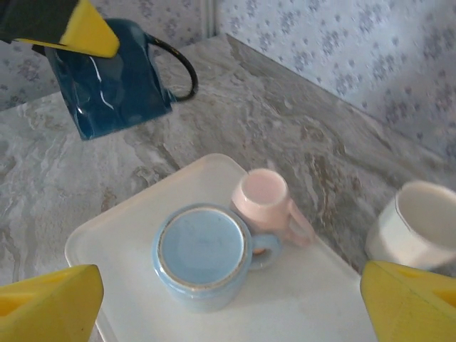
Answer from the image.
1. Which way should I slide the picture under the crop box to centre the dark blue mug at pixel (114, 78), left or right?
right
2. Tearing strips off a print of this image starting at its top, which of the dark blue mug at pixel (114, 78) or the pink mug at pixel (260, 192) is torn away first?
the dark blue mug
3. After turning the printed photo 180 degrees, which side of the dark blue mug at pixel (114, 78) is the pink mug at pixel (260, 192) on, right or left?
left
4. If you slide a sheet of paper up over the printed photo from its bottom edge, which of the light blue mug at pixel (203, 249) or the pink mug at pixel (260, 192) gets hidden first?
the light blue mug
